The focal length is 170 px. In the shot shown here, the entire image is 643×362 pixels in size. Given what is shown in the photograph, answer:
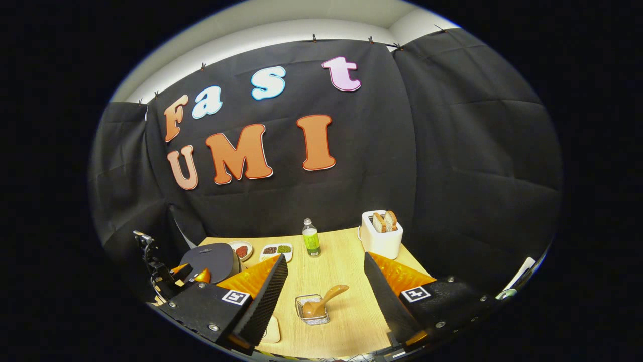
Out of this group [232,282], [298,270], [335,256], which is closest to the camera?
[232,282]

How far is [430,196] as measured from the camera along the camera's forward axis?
2.398 feet

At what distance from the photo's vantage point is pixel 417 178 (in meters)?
0.818

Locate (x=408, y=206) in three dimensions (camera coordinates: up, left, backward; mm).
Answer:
(-155, -536, -900)

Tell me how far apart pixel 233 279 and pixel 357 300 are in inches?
18.08

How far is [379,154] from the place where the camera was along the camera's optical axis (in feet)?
2.642

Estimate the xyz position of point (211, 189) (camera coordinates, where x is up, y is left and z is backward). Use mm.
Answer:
(-35, 674, -794)

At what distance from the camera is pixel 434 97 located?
0.555 meters

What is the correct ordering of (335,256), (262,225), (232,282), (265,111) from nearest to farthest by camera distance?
(232,282)
(335,256)
(265,111)
(262,225)

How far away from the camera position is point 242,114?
0.691 m

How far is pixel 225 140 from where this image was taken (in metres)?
0.715

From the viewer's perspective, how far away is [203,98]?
625 millimetres

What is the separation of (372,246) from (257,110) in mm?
875

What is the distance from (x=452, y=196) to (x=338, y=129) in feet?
2.249

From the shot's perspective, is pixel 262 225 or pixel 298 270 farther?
pixel 262 225

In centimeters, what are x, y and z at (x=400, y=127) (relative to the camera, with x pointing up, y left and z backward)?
(36.3, -43.4, -76.9)

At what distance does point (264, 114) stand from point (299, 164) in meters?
0.351

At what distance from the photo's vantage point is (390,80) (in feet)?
2.239

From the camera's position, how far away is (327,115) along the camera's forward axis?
73.3 centimetres

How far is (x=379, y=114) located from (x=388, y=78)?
29.4cm

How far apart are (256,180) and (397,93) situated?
97.1cm

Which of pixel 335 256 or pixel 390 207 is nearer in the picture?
pixel 335 256

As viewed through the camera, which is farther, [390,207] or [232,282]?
[390,207]
